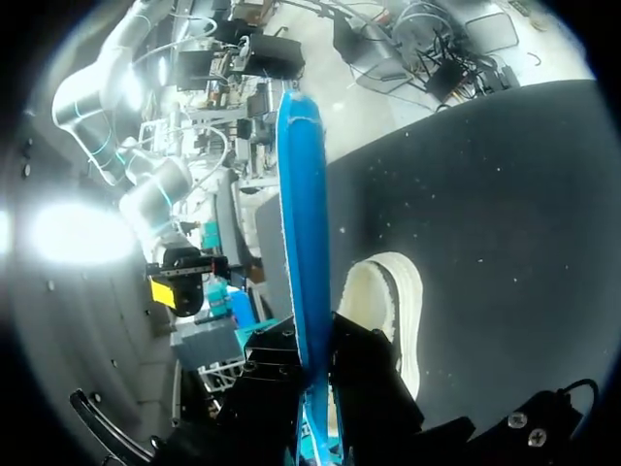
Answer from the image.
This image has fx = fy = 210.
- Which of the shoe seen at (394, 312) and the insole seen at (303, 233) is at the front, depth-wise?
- the insole
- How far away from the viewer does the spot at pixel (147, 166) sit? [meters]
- 0.292 m
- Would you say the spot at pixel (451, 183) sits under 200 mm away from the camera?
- yes
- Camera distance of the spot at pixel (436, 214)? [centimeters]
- 16.8 cm
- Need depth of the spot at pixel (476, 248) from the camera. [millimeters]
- 137 mm
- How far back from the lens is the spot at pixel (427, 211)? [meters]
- 0.176 m
